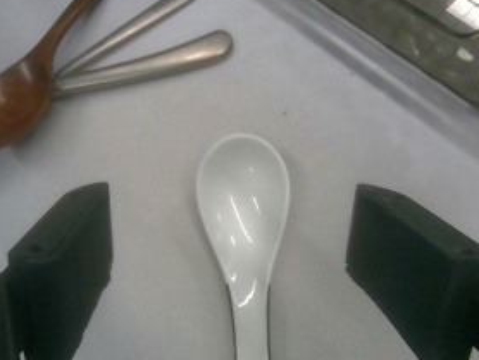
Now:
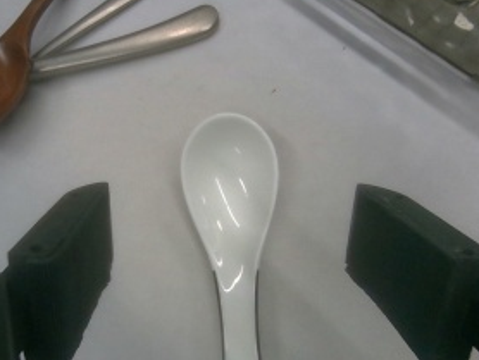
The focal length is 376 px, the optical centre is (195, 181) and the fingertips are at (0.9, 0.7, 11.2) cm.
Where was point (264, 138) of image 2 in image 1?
[276, 158]
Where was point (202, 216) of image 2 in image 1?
[216, 232]
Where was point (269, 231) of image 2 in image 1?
[280, 248]
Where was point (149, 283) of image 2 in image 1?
[162, 295]
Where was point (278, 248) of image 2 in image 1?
[288, 264]
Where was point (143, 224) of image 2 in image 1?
[158, 238]
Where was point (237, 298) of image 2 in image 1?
[249, 312]
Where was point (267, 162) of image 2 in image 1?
[279, 181]
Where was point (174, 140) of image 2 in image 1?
[190, 158]
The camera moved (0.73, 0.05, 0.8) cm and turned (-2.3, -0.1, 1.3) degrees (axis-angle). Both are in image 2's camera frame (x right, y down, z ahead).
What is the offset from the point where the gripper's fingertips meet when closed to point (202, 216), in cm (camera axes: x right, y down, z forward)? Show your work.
In image 1: (216, 232)
Lens distortion: small
With the camera's turn undone = (216, 232) rotated by (2.3, 0.1, -1.3) degrees = (218, 216)
Parallax in x = 218 - 202 = 16 px
Pixels from centre = 218 - 195 = 23 px
Depth = (focal length * move right - pixels from centre * move ahead) / parallax = (376 * 0.73 - 23 * 0.8) / 16 = (274.48 - 18.4) / 16 = 256.08 / 16 = 16.0 cm
Right of the camera = (x - centre x) * depth / focal length = (202 - 195) * 16.0 / 376 = 0.3 cm
Down from the camera = (y - centre y) * depth / focal length = (216 - 181) * 16.0 / 376 = 1.5 cm
From the fingertips = (right, down, depth) - fingertips = (0.3, 1.5, 16.0) - (0.9, 0.7, 11.2) = (-0.6, 0.8, 4.8) cm
Would the fingertips close on that exact spot? no
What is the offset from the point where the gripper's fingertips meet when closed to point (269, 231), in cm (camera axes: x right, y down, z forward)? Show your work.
In image 1: (280, 248)
Lens distortion: small
With the camera's turn undone = (280, 248) rotated by (2.3, 0.1, -1.3) degrees = (281, 231)
Parallax in x = 281 - 269 = 12 px
Pixels from centre = 281 - 195 = 86 px
Depth = (focal length * move right - pixels from centre * move ahead) / parallax = (376 * 0.73 - 86 * 0.8) / 12 = (274.48 - 68.8) / 12 = 205.68 / 12 = 17.1 cm
Right of the camera = (x - centre x) * depth / focal length = (269 - 195) * 17.1 / 376 = 3.4 cm
Down from the camera = (y - centre y) * depth / focal length = (231 - 181) * 17.1 / 376 = 2.3 cm
From the fingertips = (right, down, depth) - fingertips = (3.4, 2.3, 17.1) - (0.9, 0.7, 11.2) = (2.5, 1.6, 5.9) cm
Would the fingertips close on that exact spot? no
